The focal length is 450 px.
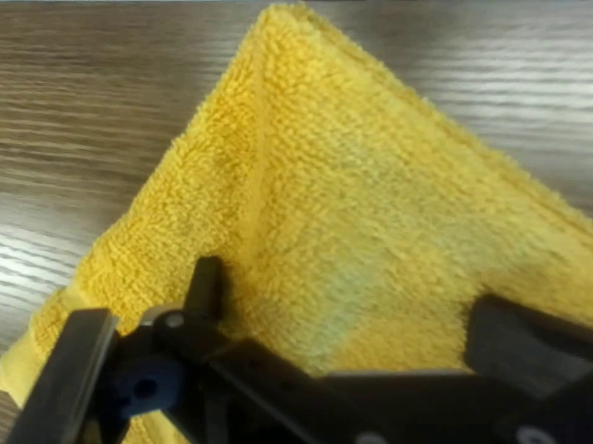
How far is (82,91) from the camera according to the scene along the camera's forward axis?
0.19m

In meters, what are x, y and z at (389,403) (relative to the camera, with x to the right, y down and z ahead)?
(0.017, 0.034, 0.085)

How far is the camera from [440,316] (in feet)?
0.44

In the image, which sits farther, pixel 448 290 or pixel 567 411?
pixel 448 290

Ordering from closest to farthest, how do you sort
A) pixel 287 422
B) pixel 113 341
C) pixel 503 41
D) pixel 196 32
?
pixel 287 422
pixel 113 341
pixel 503 41
pixel 196 32

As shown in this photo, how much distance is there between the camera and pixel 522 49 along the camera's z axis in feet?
0.47

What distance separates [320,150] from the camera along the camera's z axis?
134 mm

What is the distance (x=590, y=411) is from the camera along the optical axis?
7.7 cm

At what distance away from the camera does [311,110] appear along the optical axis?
13.2 cm

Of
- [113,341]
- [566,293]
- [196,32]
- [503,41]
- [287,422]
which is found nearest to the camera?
[287,422]

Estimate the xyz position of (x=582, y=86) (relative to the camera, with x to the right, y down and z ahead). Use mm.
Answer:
(83, -40, 138)

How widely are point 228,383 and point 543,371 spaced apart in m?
0.07

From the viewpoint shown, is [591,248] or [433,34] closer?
[591,248]

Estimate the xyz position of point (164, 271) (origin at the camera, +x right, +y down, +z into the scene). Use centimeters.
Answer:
(-4.5, 1.7, 15.3)

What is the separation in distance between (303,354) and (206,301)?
0.127 ft

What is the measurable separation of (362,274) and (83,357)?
8.0 centimetres

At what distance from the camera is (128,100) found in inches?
7.18

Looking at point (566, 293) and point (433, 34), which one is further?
point (433, 34)

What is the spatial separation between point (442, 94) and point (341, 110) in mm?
39

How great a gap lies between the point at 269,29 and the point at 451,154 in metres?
0.06

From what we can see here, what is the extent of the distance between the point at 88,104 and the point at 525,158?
167 mm

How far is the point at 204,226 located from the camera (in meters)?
0.15

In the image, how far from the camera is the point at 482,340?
127mm
